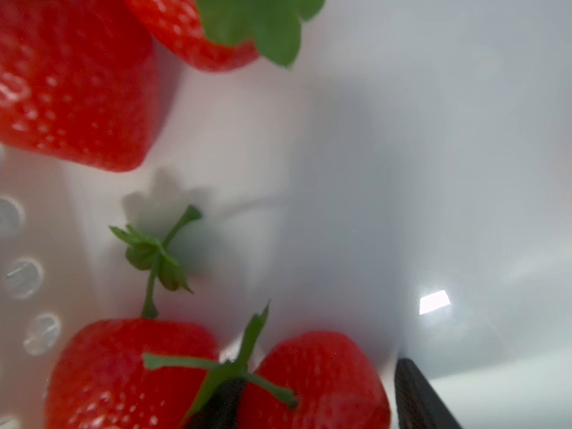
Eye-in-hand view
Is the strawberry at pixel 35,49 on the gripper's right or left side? Left
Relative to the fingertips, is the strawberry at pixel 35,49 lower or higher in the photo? Higher
